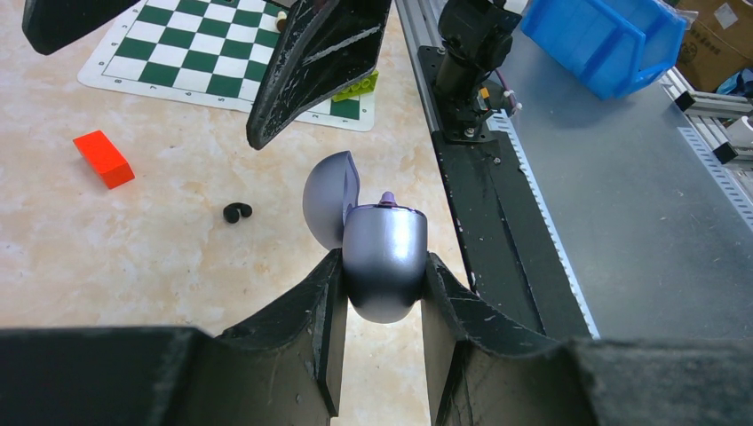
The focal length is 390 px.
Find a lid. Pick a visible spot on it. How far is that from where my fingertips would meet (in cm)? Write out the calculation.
Where the fingertips would meet: pixel (382, 263), depth ≈ 14.9 cm
Lid: pixel (327, 200), depth ≈ 12.5 cm
Ahead = object depth − fingertip depth = 12.5 − 14.9 = -2.4 cm
Right of the fingertips ≈ -1.8 cm
Down from the fingertips ≈ -2.3 cm
Distance = √(ahead² + right² + down²) = √((-2.4)² + (-1.8)² + (-2.3)²) = 3.8 cm
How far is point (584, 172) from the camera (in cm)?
53.6
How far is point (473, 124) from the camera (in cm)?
51.1
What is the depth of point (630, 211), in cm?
51.4
